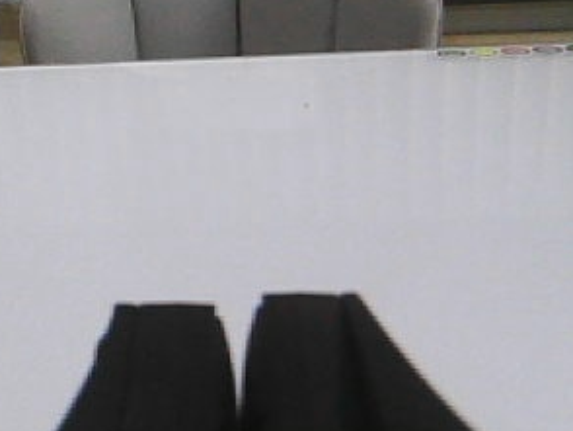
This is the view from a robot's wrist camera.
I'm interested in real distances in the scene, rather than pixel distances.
Straight-line distance, pixel (273, 260) to pixel (334, 287): 0.042 meters.
Of pixel (388, 406) and pixel (390, 281), the more distant from the viewpoint is pixel (390, 281).
Looking through the camera, pixel (256, 361) is about 0.113 meters away.
The camera is separated from pixel (273, 260) by 0.557 meters.
Of pixel (258, 420) and pixel (334, 287), nearest the camera position is pixel (258, 420).
The camera's distance to pixel (519, 396) comes out to 0.449 meters.
The distance separating pixel (390, 281) and pixel (519, 396) is roughly 0.108 meters.
